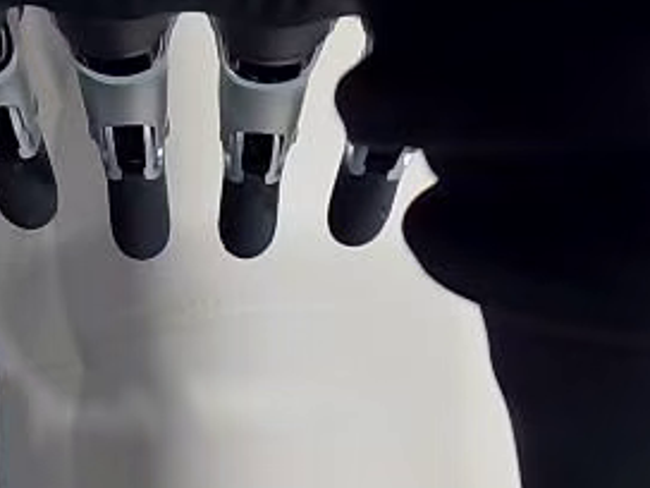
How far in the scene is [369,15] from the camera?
0.072 metres

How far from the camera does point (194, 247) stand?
39.0 centimetres

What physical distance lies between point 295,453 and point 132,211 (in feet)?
0.668

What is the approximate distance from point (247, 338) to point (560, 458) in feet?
0.977

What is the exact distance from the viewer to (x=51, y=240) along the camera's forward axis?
0.527m

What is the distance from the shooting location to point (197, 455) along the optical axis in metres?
0.365

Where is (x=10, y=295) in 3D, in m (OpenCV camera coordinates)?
(-0.252, 0.041, 0.562)

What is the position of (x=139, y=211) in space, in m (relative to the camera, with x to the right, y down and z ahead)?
(-0.045, -0.008, 0.175)

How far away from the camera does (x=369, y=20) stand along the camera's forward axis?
72 millimetres

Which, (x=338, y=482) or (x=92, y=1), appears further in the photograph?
(x=338, y=482)

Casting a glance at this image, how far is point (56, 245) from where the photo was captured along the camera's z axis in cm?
52.3

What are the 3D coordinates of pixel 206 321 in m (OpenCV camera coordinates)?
(-0.063, 0.041, 0.375)

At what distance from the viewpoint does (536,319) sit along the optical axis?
66mm

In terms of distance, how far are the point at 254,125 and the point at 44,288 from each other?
43.0 cm

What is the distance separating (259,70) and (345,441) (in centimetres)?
24.8

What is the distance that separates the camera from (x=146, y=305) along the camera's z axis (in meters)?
0.411

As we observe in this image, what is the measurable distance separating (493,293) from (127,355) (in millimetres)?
379

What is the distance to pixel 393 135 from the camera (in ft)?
0.243

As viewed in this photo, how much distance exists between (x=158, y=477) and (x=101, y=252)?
158mm
